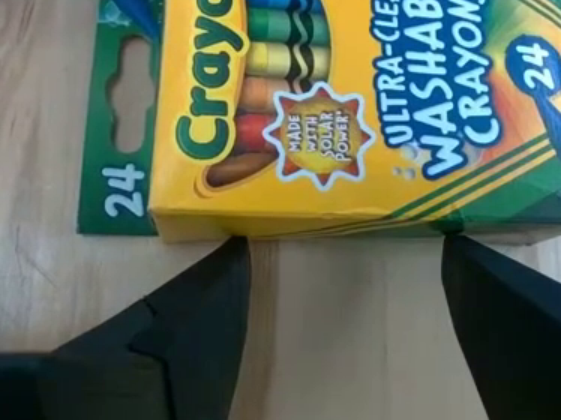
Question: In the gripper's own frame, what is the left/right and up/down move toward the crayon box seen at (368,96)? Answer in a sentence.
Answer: In gripper coordinates, pointing the fingers straight at the crayon box seen at (368,96) calls for a shift of 4 millimeters right and 36 millimeters up.

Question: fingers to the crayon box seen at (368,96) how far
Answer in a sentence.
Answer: Measured at the fingertips, my distance to the crayon box seen at (368,96) is 36 millimeters.

